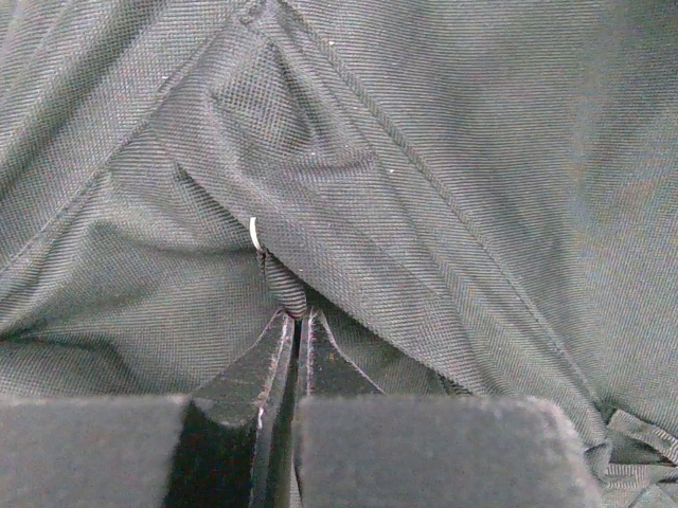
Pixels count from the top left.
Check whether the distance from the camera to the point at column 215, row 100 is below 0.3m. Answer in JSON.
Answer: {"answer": true}
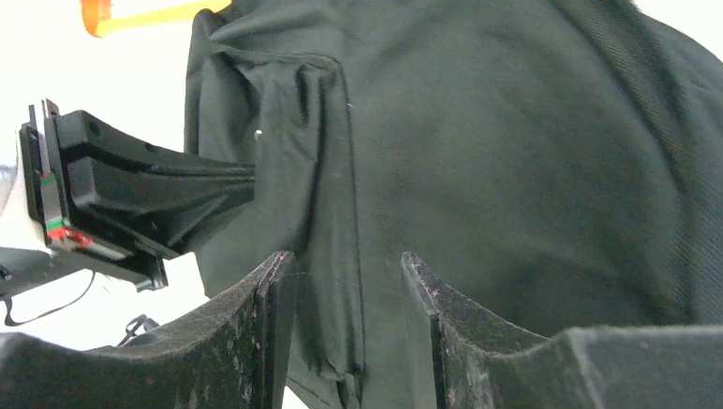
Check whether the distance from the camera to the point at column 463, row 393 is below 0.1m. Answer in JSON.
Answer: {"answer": true}
